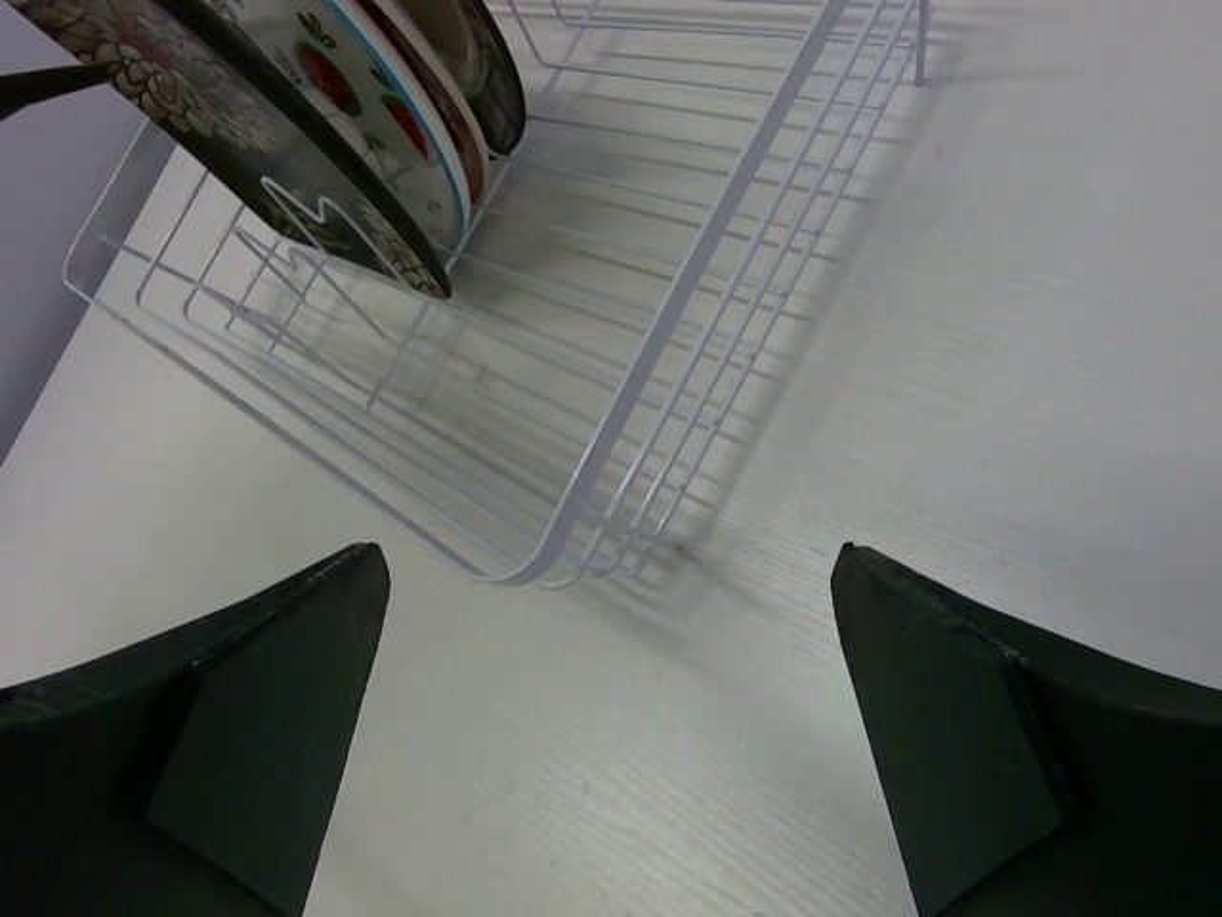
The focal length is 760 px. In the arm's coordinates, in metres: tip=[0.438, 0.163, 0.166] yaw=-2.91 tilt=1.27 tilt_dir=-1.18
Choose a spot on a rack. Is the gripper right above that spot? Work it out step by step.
Rack: at (548, 421)
Where the gripper would land: (805, 650)
Offset right in the image ≈ -0.115 m
Offset up in the image ≈ 0.117 m
Image right, in the arm's axes = (cos(yaw), sin(yaw)) = (cos(-2.91), sin(-2.91)) = (-0.973, -0.230)
Image up, in the arm's axes = (-sin(yaw), cos(yaw)) = (0.230, -0.973)
Move = offset right × image right + offset up × image up = -0.115 × (-0.973, -0.230) + 0.117 × (0.230, -0.973) = (0.139, -0.087) m
Target = tip + move = (0.438, 0.163) + (0.139, -0.087) = (0.577, 0.076) m
Length of the move = √(0.139² + (-0.087)²) = 0.164 m
Lined up (within 0.02 m)? 0.164 ≥ 0.02, so no
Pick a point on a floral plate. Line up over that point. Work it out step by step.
Floral plate: at (325, 42)
Where the gripper would land: (805, 650)
Offset right in the image ≈ -0.163 m
Offset up in the image ≈ 0.267 m
Image right, in the arm's axes = (cos(yaw), sin(yaw)) = (cos(-2.91), sin(-2.91)) = (-0.973, -0.230)
Image up, in the arm's axes = (-sin(yaw), cos(yaw)) = (0.230, -0.973)
Move = offset right × image right + offset up × image up = -0.163 × (-0.973, -0.230) + 0.267 × (0.230, -0.973) = (0.220, -0.222) m
Target = tip + move = (0.438, 0.163) + (0.220, -0.222) = (0.658, -0.059) m
Length of the move = √(0.220² + (-0.222)²) = 0.313 m
Lined up already (within 0.02 m)? 0.313 ≥ 0.02, so no
